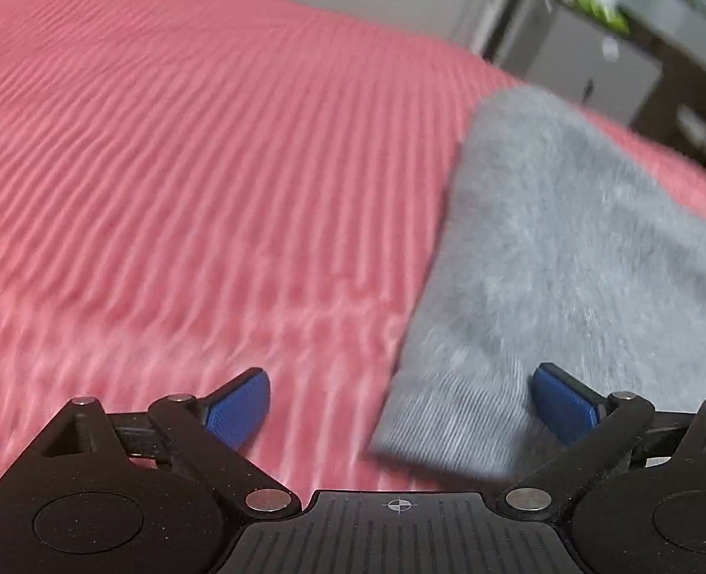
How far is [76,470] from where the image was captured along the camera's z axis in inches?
2.57

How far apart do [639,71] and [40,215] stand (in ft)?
5.168

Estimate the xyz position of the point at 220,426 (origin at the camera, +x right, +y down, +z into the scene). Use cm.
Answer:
(-3.6, 3.7, 11.0)

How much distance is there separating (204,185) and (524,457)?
0.212 metres

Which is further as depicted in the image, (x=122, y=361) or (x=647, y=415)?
(x=122, y=361)

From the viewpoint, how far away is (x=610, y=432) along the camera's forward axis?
0.252 feet

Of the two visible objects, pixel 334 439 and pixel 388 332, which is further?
pixel 388 332

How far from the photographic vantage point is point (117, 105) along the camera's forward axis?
26.8 centimetres

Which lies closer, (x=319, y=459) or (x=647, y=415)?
(x=647, y=415)

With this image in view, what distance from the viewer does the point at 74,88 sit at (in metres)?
0.271

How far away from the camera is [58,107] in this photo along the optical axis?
255mm

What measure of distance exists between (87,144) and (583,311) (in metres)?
0.302

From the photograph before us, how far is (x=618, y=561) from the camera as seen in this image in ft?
0.146

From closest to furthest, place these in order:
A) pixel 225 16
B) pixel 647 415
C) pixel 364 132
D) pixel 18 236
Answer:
1. pixel 647 415
2. pixel 18 236
3. pixel 364 132
4. pixel 225 16

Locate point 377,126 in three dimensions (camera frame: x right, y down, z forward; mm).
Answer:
(17, -118, 312)

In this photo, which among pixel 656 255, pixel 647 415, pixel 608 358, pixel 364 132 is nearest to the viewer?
pixel 647 415

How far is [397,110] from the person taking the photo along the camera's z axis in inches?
13.11

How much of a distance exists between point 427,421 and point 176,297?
0.420 feet

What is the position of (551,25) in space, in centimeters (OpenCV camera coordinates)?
(59.5, -81.1, 109.5)

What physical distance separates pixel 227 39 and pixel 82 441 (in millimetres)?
376

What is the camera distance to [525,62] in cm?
125.5

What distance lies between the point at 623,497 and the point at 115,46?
1.445ft

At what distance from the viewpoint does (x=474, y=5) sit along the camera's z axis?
4.855 feet
